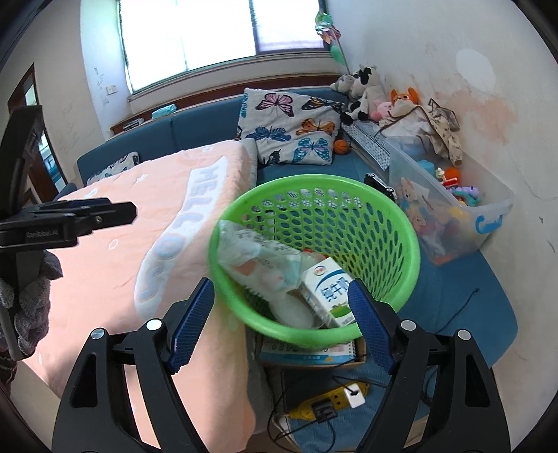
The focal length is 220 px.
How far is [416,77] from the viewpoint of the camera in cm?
66.6

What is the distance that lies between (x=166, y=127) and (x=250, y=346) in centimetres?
139.2

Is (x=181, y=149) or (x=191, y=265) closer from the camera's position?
(x=191, y=265)

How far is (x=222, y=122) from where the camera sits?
3.892 ft

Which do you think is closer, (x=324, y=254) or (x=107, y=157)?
(x=324, y=254)

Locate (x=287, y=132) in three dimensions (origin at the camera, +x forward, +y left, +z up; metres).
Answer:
(1.098, -0.034, 0.500)

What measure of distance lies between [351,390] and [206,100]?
1748 millimetres

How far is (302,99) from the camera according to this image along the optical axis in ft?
3.534

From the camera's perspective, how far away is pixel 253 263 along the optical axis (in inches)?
10.11

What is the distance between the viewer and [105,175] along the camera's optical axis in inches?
44.80

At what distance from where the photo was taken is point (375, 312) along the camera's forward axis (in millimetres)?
81

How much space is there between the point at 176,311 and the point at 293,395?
43.2cm

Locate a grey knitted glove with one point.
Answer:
[29,302]

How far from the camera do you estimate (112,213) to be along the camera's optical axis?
127mm

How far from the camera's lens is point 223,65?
58.93 inches

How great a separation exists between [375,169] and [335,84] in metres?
0.666

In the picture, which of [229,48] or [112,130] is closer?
[112,130]

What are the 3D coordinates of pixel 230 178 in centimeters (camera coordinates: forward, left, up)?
(42.0, 10.1, 9.4)
